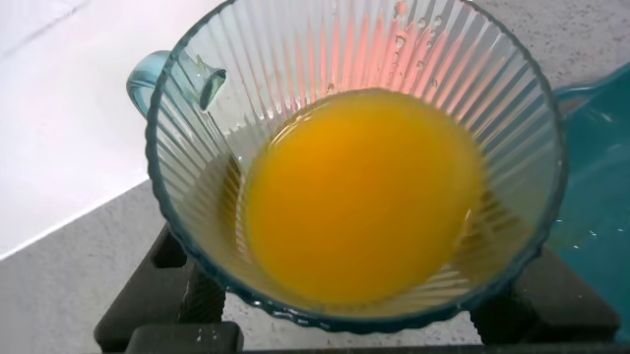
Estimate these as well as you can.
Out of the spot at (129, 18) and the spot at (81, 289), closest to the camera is the spot at (129, 18).
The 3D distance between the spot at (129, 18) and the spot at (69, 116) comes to 150 mm.
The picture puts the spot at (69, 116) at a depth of 368 mm.
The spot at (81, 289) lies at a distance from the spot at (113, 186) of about 150 mm.
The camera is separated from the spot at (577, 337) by 64 mm.
